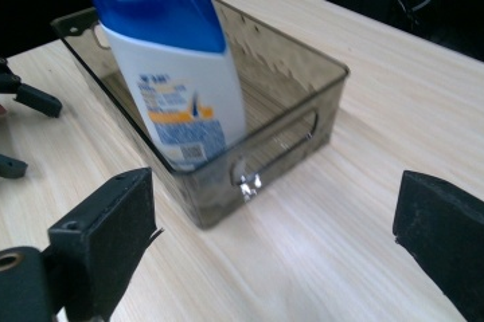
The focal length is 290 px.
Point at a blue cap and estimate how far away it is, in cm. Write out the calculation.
Pixel: (171, 23)
Edges: (105, 26), (219, 26)
Apparent span = 219 - 105 = 114 px
Physical span ≈ 5.1 cm
Distance = focal length × physical span / apparent span = 290 × 5.1 / 114 = 13.0 cm
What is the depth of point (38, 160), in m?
0.285
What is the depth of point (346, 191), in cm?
24.4
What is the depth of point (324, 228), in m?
0.225
